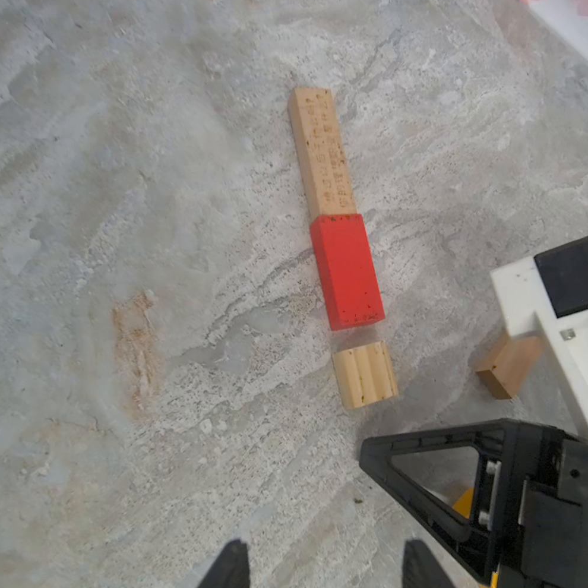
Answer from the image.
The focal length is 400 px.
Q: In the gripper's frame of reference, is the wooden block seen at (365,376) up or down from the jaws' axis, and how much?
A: 0.030 metres down
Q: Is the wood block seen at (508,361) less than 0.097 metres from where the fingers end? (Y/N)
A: N
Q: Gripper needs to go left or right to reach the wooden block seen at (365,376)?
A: Right
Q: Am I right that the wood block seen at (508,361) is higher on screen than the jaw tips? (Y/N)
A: Y
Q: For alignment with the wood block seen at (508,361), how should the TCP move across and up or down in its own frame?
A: 0.116 metres right and 0.045 metres down
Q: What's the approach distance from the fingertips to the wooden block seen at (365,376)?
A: Approx. 0.118 metres
